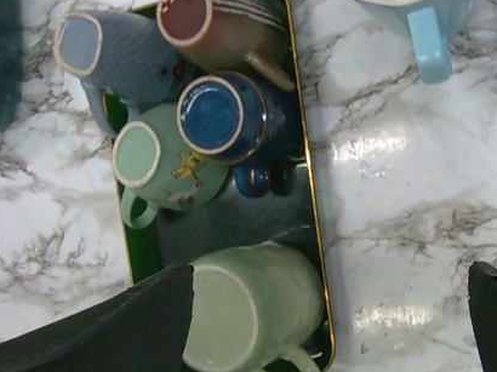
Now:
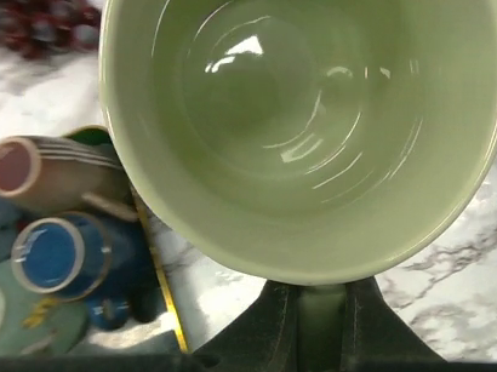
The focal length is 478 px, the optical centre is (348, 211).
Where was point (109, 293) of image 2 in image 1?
[255, 162]
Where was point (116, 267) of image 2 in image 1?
[270, 137]
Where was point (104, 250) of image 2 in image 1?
[262, 118]
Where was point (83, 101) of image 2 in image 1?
out of view
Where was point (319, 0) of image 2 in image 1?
out of view
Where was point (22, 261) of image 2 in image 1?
[184, 117]
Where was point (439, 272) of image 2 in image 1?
out of view
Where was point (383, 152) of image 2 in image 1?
out of view
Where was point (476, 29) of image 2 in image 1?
out of view
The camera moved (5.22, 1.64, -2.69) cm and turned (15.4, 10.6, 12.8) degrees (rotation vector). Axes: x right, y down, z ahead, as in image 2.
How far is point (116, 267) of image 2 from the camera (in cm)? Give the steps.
Same point in image 1: (270, 137)
Lens distortion: small
Corrected for the turn = (270, 137) rotated by (-15.4, -10.6, -12.8) degrees = (175, 296)
Parallax in x = 175 - 116 = 59 px
Pixels from centre = 175 - 348 = -173 px
Depth = (focal length · move right - pixels from centre · move ahead) / parallax = (478 · 5.22 - (-173) · (-2.69)) / 59 = (2495.16 - 465.37) / 59 = 2029.79 / 59 = 34.4 cm
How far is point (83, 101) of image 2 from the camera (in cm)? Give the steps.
Same point in image 1: out of view, so can't triangulate
Depth by eye ≈ 41.9 cm
